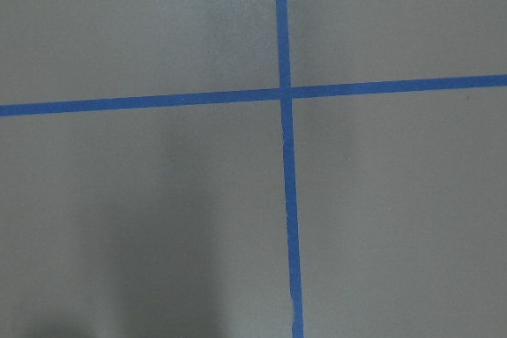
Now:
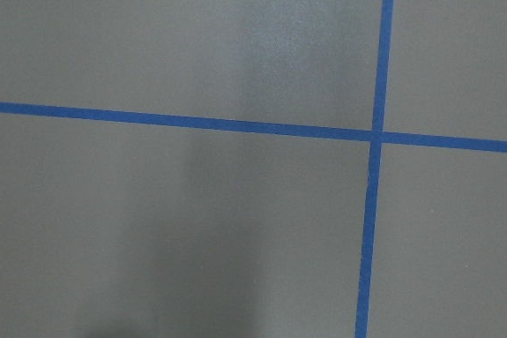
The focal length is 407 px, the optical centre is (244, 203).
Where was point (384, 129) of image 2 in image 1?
[292, 84]
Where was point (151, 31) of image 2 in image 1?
[42, 17]
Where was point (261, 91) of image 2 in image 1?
[164, 63]
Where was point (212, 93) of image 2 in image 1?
[115, 73]
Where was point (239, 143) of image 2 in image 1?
[150, 120]
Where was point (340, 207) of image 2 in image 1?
[260, 170]
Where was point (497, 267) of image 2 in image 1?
[419, 205]
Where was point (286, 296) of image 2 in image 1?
[219, 266]
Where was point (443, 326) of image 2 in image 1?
[374, 270]
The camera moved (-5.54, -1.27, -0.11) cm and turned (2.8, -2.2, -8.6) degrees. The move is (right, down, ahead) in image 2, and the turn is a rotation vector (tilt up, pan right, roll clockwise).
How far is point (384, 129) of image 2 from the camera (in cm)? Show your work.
In image 1: (292, 84)
Lens distortion: small
With the camera's turn undone = (292, 84) rotated by (-2.8, 2.2, 8.6) degrees = (323, 114)
Parallax in x = 323 - 384 = -61 px
Pixels from centre = 323 - 244 = 79 px
Depth = (focal length · move right - pixels from centre · move ahead) / parallax = (407 · (-5.54) - 79 · (-0.11)) / (-61) = (-2254.78 - (-8.69)) / (-61) = -2246.09 / (-61) = 36.8 cm
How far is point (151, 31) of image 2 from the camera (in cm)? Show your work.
In image 1: (42, 17)
Lens distortion: small
With the camera's turn undone = (42, 17) rotated by (-2.8, 2.2, 8.6) degrees = (92, 18)
Parallax in x = 92 - 151 = -59 px
Pixels from centre = 92 - 244 = -152 px
Depth = (focal length · move right - pixels from centre · move ahead) / parallax = (407 · (-5.54) - (-152) · (-0.11)) / (-59) = (-2254.78 - 16.72) / (-59) = -2271.5 / (-59) = 38.5 cm
